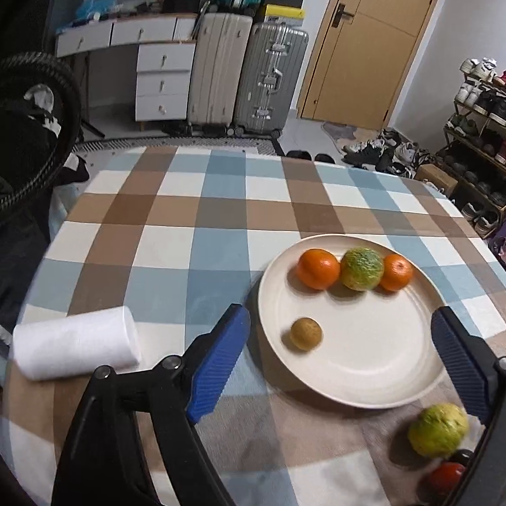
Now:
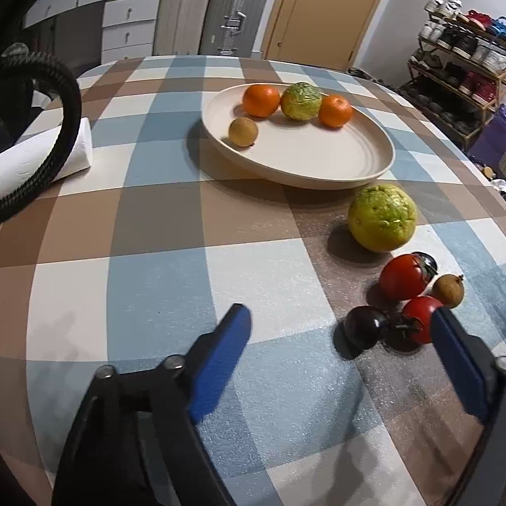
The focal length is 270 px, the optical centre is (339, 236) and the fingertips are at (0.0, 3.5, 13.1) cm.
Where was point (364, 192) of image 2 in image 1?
[427, 420]
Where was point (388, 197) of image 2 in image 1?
[447, 428]
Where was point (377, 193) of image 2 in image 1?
[439, 426]
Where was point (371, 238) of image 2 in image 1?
[427, 452]
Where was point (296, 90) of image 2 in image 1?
[357, 257]
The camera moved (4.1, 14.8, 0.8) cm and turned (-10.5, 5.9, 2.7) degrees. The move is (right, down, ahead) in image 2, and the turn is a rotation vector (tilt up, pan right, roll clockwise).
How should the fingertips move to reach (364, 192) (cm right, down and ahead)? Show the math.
In image 1: (427, 420)
Lens distortion: too large to triangulate
Depth by eye ≈ 20.1 cm
Right of the camera = (x − centre x) × depth / focal length = (364 − 339) × 20.1 / 270 = 1.9 cm
Down from the camera = (y − centre y) × depth / focal length = (192 − 236) × 20.1 / 270 = -3.3 cm
From the fingertips = (right, down, depth) − fingertips = (1.9, -3.3, 20.1) − (0.0, 3.5, 13.1) = (1.9, -6.8, 7.0) cm
Is that point where the fingertips would close? no
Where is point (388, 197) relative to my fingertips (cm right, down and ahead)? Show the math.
In image 1: (447, 428)
Lens distortion: too large to triangulate
Depth by eye ≈ 19.0 cm
Right of the camera ≈ 3.5 cm
Down from the camera ≈ -2.9 cm
From the fingertips = (right, down, depth) − fingertips = (3.5, -2.9, 19.0) − (0.0, 3.5, 13.1) = (3.5, -6.4, 5.9) cm
Is that point where the fingertips would close? no
